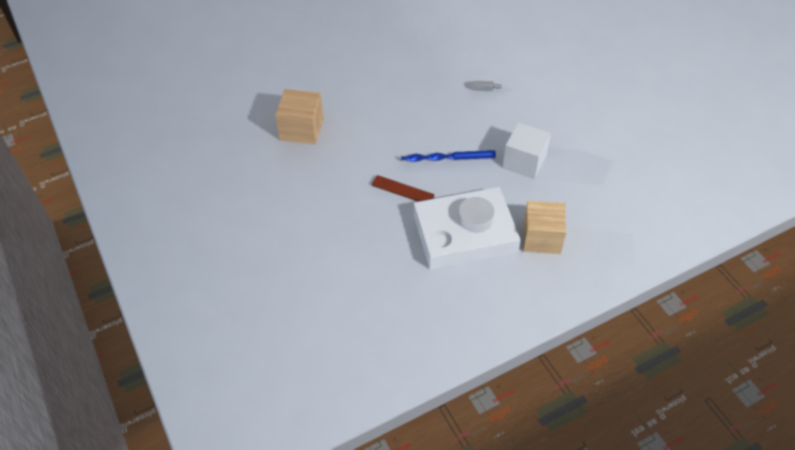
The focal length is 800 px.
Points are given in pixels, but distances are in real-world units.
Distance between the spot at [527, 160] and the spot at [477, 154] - 6.4 cm
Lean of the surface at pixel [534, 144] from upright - 90 degrees
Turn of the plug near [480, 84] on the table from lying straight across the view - 5 degrees
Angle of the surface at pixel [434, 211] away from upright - 90 degrees
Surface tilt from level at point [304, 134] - 90 degrees
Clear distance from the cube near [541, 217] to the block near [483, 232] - 0.6 cm
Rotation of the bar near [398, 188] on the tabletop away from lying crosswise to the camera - 24 degrees
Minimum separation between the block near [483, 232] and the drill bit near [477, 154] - 6.2 cm
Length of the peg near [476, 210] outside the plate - 1.5 cm
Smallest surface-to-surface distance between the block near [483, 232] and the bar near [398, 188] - 1.0 cm
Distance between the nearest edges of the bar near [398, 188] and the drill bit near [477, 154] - 3.3 cm
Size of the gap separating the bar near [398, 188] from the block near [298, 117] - 9.4 cm
